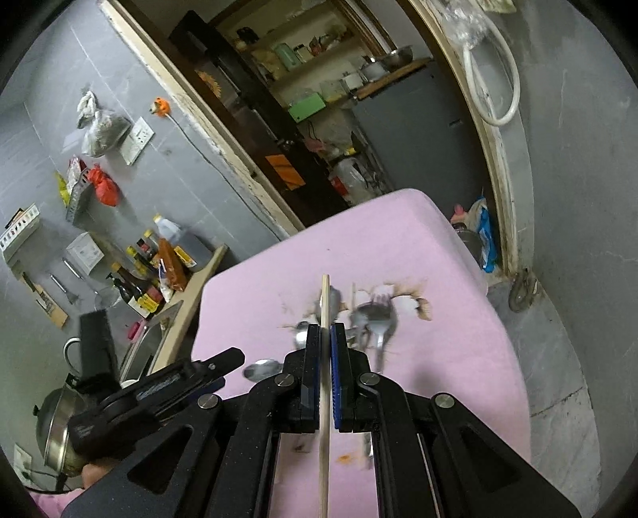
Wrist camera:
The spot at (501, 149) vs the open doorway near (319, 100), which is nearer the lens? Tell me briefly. The spot at (501, 149), it seems.
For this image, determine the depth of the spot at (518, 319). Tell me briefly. Looks like 28.7 inches.
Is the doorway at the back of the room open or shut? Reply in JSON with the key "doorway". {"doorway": "open"}
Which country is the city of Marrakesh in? Marrakesh is in Morocco.
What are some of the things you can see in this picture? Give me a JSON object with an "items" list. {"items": ["pink table covering", "spoons", "fork", "bottles", "sink", "metal pot", "red plastic bag", "wall socket", "shelves", "black gripper"]}
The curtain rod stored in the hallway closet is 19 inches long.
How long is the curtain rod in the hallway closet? The curtain rod is 19 inches long.
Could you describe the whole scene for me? A black gripper holds a thin, pale stick upright over a pink-covered table with metal spoons and a fork on it. To the left is a grey-tiled kitchen area with a sink, bottles and a metal pot. Behind the table, an open doorway leads to a space with cluttered shelves.
